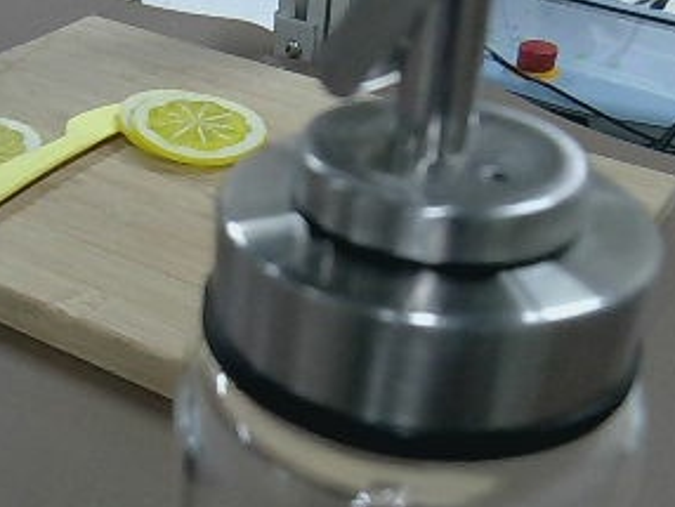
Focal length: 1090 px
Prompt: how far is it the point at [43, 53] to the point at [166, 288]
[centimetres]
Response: Around 23.4 centimetres.

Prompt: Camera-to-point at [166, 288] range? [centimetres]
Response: Around 38.1 centimetres.

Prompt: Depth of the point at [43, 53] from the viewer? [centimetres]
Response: Around 56.2 centimetres.

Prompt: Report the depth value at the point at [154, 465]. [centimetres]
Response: Around 32.5 centimetres.

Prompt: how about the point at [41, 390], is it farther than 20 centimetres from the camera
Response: Yes.

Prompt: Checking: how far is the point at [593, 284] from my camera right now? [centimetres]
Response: Around 11.5 centimetres.

